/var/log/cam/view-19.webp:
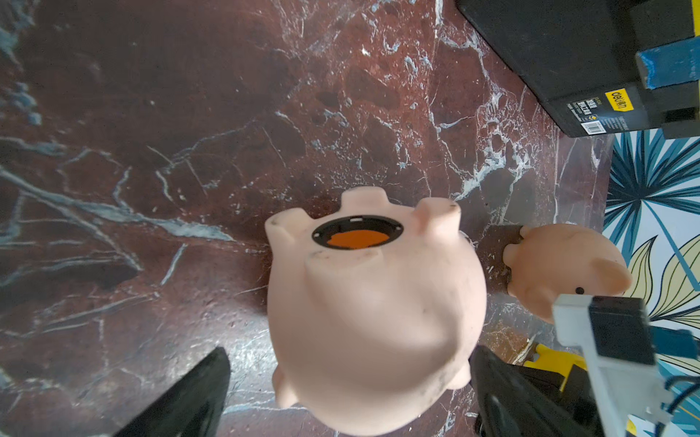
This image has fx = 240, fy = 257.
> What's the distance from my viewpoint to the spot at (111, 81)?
Depth: 4.3 inches.
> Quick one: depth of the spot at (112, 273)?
Roughly 4.6 inches from the viewpoint.
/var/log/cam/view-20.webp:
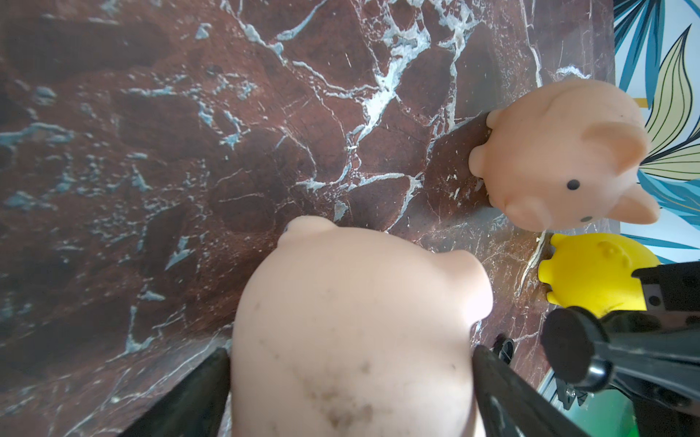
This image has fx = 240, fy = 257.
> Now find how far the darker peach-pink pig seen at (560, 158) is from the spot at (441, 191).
Roughly 3.3 inches in a straight line.
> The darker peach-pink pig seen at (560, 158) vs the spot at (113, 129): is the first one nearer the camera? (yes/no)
No
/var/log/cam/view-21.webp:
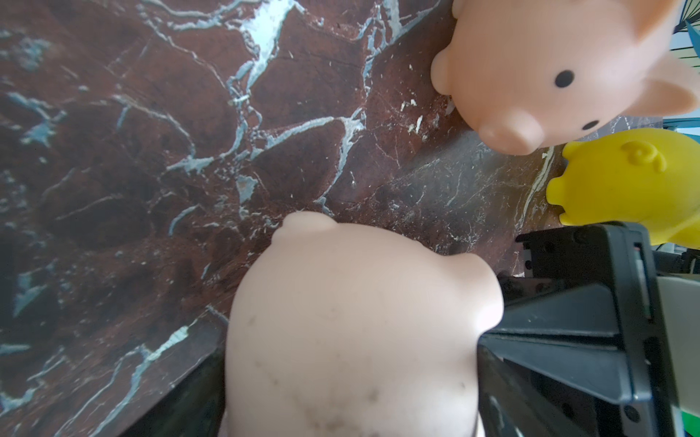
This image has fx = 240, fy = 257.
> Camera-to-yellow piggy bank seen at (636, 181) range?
The depth is 8.4 inches.
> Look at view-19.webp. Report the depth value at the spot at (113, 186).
I'd estimate 4.5 inches.
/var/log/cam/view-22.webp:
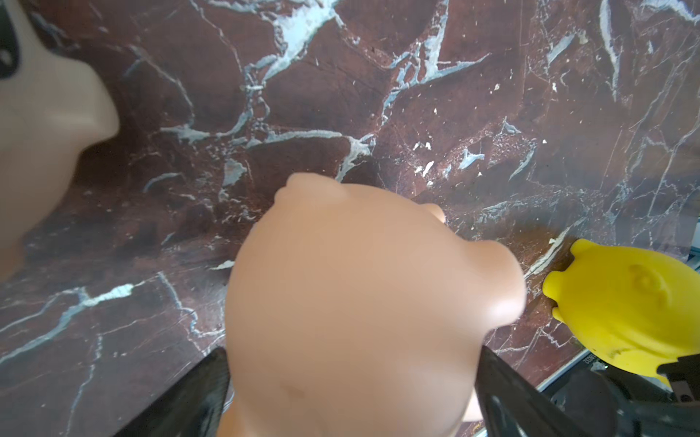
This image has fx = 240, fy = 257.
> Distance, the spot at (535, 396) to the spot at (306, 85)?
~6.0 inches
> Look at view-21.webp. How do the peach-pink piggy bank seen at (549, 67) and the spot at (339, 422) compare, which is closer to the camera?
I'd say the spot at (339, 422).
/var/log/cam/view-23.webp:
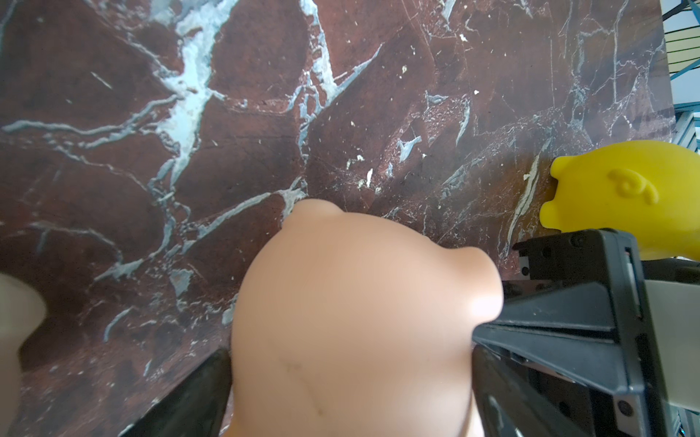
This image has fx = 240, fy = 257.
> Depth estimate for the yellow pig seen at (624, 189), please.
About 7.6 inches.
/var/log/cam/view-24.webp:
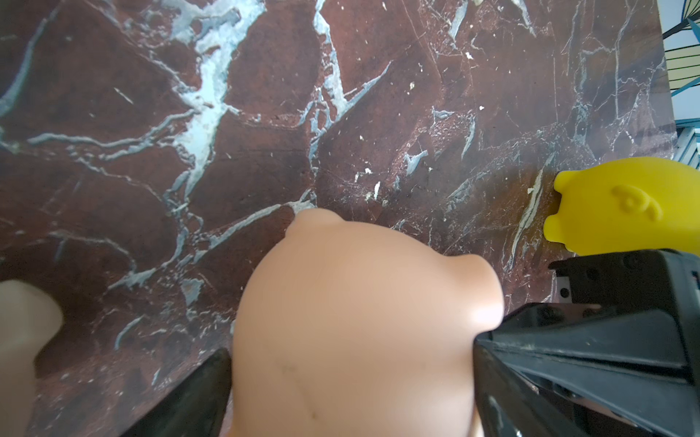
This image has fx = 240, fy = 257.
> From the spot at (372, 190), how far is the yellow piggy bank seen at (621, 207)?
Best guess: 8.1 inches.
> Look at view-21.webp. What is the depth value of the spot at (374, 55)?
About 6.1 inches.
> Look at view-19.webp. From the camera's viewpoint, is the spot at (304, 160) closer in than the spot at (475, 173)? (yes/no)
Yes
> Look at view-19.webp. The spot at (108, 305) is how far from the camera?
4.6 inches or so.
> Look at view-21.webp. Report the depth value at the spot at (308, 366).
It's 2.7 inches away.
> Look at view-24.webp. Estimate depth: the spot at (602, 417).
That's 5.0 inches.
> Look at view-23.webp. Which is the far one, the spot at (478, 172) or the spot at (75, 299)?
The spot at (478, 172) lies farther out.
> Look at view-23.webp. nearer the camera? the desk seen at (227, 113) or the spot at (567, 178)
The desk seen at (227, 113).
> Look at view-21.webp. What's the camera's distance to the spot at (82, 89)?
About 3.9 inches from the camera.
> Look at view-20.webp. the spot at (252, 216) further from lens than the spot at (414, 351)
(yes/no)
Yes
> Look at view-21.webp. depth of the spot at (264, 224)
The depth is 5.5 inches.
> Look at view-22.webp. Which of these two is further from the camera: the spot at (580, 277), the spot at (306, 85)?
It would be the spot at (580, 277).
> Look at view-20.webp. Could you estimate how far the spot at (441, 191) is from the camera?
8.7 inches.
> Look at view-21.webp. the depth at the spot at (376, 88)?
Its depth is about 6.3 inches.
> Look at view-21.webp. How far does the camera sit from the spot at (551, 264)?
I'd say 5.8 inches.
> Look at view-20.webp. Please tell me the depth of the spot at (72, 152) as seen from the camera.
The spot at (72, 152) sits about 4.0 inches away.
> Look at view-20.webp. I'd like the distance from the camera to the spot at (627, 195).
The camera is 6.7 inches from the spot at (627, 195).
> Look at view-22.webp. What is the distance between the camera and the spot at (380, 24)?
5.5 inches from the camera.
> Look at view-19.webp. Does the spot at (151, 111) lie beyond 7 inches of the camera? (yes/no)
No
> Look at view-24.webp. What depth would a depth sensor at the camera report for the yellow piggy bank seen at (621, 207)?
That's 7.8 inches.
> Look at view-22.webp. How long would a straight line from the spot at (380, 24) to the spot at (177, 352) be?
Just about 8.3 inches.
